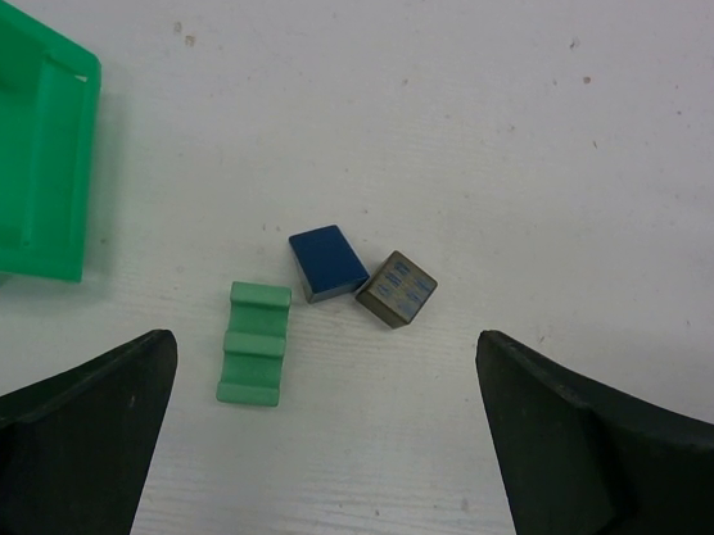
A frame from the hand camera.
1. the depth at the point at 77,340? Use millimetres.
The point at 77,340 sits about 258 millimetres away.
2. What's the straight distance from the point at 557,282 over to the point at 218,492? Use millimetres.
I get 231 millimetres.
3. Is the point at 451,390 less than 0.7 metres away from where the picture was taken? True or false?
true
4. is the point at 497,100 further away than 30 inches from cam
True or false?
false
